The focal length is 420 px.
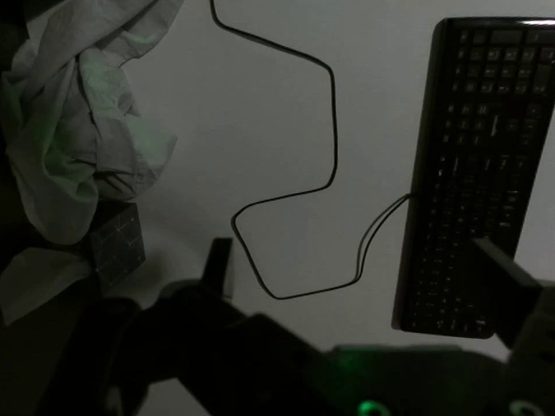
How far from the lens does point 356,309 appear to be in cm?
71.7

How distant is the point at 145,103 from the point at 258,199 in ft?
0.742

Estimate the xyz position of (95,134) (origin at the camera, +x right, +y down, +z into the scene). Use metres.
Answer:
(-0.228, -0.092, 0.524)

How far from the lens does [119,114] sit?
523 mm

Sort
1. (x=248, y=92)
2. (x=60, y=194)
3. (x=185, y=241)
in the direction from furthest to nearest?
(x=185, y=241) → (x=248, y=92) → (x=60, y=194)

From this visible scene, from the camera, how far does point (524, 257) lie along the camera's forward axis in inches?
24.58

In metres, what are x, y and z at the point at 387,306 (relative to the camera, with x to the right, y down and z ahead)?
(0.180, 0.162, 0.701)

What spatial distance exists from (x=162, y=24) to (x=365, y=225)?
0.414 metres

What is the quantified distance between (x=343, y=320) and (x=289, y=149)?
31.2 centimetres

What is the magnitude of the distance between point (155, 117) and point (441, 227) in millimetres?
458

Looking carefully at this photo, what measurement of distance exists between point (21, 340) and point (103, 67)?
45.4cm

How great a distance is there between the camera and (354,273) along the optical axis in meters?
0.690

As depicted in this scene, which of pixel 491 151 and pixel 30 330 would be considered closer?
pixel 491 151

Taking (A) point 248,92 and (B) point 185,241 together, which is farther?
(B) point 185,241

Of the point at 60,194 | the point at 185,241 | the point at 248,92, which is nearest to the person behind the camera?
the point at 60,194

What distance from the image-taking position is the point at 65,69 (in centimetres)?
54.4

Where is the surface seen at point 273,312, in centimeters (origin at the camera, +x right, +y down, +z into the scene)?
(-0.8, 18.6, 75.3)

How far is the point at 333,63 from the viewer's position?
0.572m

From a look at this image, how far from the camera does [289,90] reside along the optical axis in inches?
23.50

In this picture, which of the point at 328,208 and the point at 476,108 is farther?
the point at 328,208

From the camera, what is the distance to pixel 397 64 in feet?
1.830

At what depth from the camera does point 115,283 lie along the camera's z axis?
2.166ft

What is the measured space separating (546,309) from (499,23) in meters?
0.497
